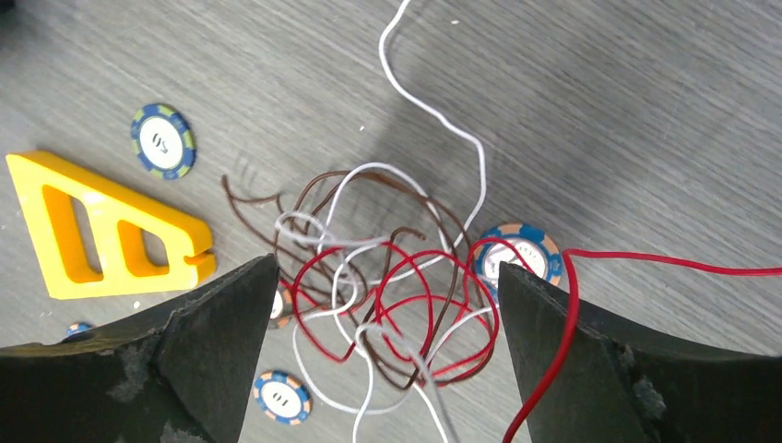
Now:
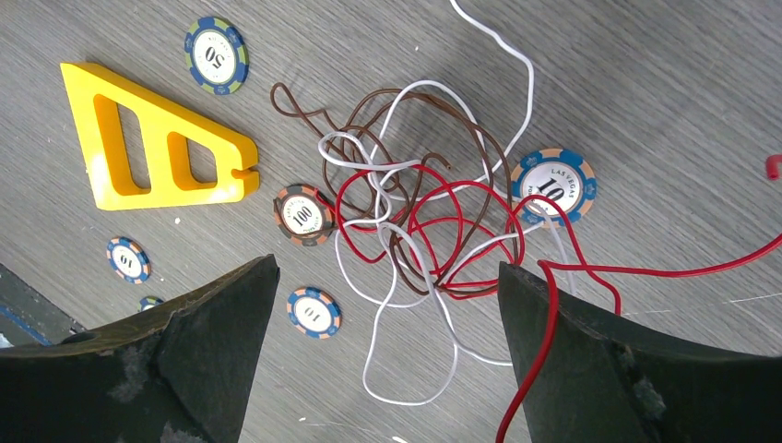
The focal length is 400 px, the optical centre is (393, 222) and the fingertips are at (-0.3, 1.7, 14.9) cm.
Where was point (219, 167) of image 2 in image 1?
[169, 254]
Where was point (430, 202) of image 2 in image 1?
[394, 283]
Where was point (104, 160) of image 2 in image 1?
[56, 249]
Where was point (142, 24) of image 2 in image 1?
[89, 112]
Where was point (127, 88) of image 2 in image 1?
[76, 176]
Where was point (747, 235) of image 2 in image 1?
[728, 308]
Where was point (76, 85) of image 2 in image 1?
[22, 176]
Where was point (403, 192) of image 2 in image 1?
[360, 277]
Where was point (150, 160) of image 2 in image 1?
[101, 248]
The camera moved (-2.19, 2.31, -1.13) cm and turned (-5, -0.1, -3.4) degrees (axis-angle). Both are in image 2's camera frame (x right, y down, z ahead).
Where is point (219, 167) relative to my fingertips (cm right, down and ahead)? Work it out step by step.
Match in image 1: (169, 254)
Lens distortion: small
Corrected for the turn = (169, 254) rotated by (5, 0.1, 3.4) degrees = (170, 206)
Shift in x = 170 - 219 = -49 px
Pixels from centre = 170 - 393 = -223 px
Depth = (focal length * move right - pixels from centre * move ahead) / shift = (400 * (-2.19) - (-223) * (-1.13)) / (-49) = (-876 - 251.99) / (-49) = -1127.99 / (-49) = 23.0 cm
Right of the camera = (x - centre x) * depth / focal length = (219 - 393) * 23.0 / 400 = -10.0 cm
Down from the camera = (y - centre y) * depth / focal length = (167 - 222) * 23.0 / 400 = -3.2 cm
From the fingertips = (right, down, depth) - fingertips = (-10.0, -3.2, 23.0) - (-0.3, 1.7, 14.9) = (-9.7, -4.9, 8.1) cm
Between the fingers? no
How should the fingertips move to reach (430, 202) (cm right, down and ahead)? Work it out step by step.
Match in image 1: (394, 283)
Lens distortion: small
Corrected for the turn = (394, 283) rotated by (5, 0.1, 3.4) degrees = (392, 248)
Shift in y = 248 - 202 = 46 px
Pixels from centre = 248 - 222 = 26 px
Depth = (focal length * move down - pixels from centre * move ahead) / shift = (400 * 2.31 - 26 * (-1.13)) / 46 = (924 - (-29.38)) / 46 = 953.38 / 46 = 20.7 cm
Right of the camera = (x - centre x) * depth / focal length = (430 - 393) * 20.7 / 400 = 1.9 cm
Down from the camera = (y - centre y) * depth / focal length = (202 - 222) * 20.7 / 400 = -1.0 cm
From the fingertips = (right, down, depth) - fingertips = (1.9, -1.0, 20.7) - (-0.3, 1.7, 14.9) = (2.2, -2.7, 5.8) cm
Between the fingers? no
